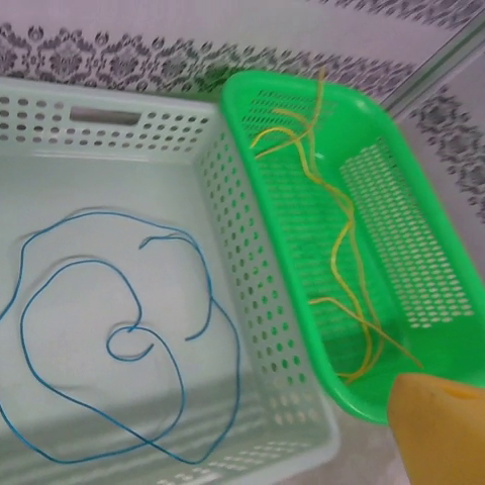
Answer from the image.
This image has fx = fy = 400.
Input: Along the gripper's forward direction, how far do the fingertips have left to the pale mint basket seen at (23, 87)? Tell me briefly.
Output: 0.28m forward.
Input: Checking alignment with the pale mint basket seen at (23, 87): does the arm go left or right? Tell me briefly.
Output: left
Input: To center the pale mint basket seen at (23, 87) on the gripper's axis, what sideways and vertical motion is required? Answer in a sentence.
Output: The gripper should go 0.14m left and 0.05m up.
